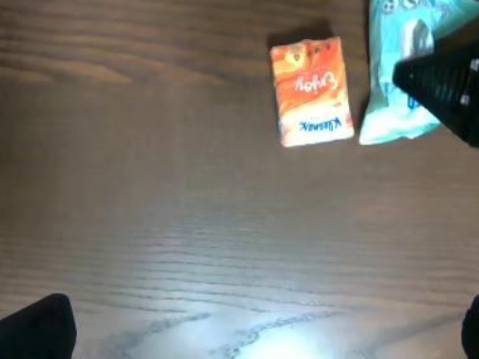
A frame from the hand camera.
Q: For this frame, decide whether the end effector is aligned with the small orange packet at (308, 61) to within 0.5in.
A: no
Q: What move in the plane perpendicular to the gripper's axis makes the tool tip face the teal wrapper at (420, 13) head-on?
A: 4.2in right, then 1.9in up
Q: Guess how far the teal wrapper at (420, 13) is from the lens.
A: roughly 11.2in
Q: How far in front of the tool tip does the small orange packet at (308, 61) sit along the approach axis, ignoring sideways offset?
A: roughly 9.0in
